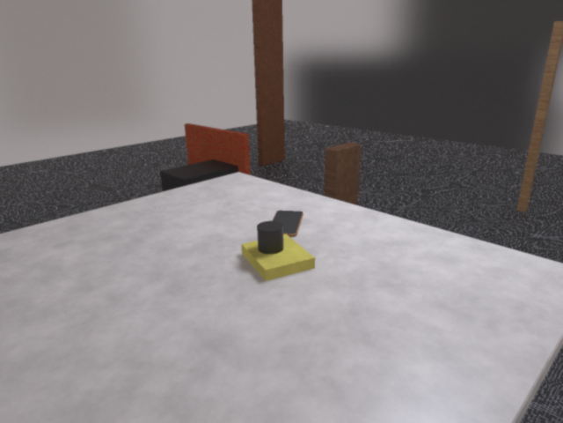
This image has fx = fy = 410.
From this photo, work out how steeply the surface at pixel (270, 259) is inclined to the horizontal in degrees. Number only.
0
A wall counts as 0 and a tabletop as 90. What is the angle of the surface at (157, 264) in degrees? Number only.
90
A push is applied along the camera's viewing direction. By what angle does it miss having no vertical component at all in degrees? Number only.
21
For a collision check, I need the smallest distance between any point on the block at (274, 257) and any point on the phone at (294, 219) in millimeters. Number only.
34
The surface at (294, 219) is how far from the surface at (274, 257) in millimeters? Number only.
226
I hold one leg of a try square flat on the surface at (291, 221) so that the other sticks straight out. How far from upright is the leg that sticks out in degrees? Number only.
0
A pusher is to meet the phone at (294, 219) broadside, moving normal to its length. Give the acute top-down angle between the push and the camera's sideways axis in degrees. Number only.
10
